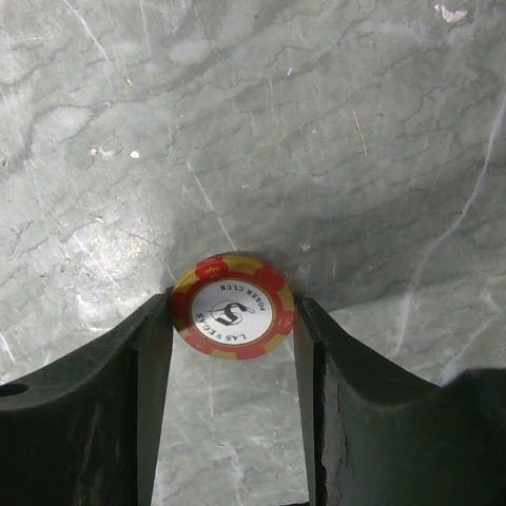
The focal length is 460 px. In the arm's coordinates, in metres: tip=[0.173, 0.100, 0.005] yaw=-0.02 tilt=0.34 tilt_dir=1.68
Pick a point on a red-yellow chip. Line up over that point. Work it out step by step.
Red-yellow chip: at (233, 297)
Where the gripper would land: (235, 308)
Error right in the picture: about 0.000 m
Error up in the picture: about 0.006 m
Picture right, in the arm's axes = (cos(yaw), sin(yaw)) = (cos(-0.02), sin(-0.02)) = (1.000, -0.020)
Picture up, in the arm's axes = (-sin(yaw), cos(yaw)) = (0.020, 1.000)
Move = error right * picture right + error up * picture up = 0.000 * (1.000, -0.020) + 0.006 * (0.020, 1.000) = (0.000, 0.006) m
Target = tip + move = (0.173, 0.100) + (0.000, 0.006) = (0.173, 0.106) m
Distance to move = sqrt(0.000^2 + 0.006^2) = 0.006 m
Lined up already (within 0.02 m)? 0.006 < 0.02, so yes
